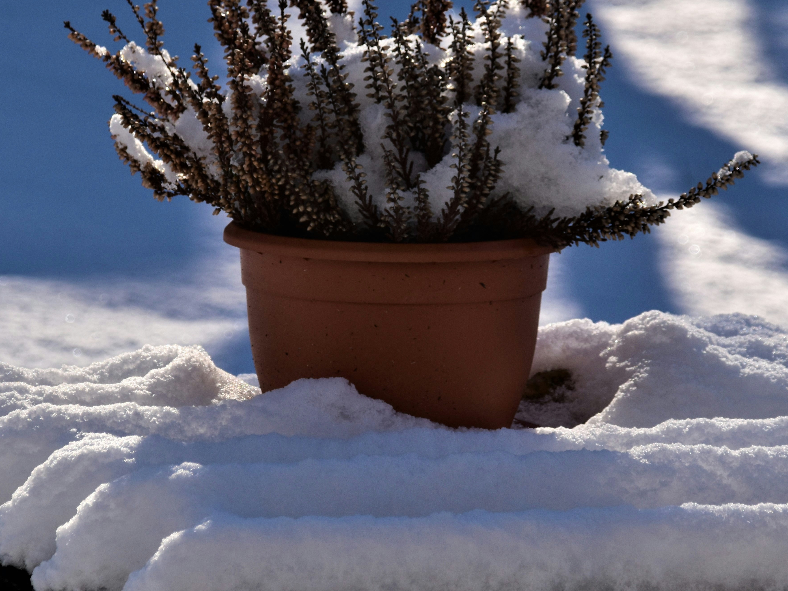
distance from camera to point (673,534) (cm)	68.3
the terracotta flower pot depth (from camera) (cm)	84.2
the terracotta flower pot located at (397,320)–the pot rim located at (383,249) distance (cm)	3.6
